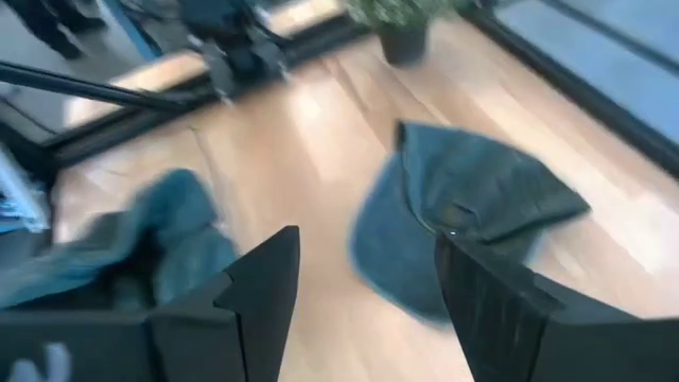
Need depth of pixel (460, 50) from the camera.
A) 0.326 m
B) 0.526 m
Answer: B
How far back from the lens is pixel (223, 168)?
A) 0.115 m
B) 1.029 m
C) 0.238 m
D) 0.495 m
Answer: D
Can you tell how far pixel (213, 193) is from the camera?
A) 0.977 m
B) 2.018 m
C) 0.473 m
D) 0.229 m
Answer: C
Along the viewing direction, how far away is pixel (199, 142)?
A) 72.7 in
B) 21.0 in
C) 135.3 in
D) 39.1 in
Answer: B
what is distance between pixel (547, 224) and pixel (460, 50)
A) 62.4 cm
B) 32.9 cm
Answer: B
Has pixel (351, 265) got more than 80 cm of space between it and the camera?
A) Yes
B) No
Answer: B
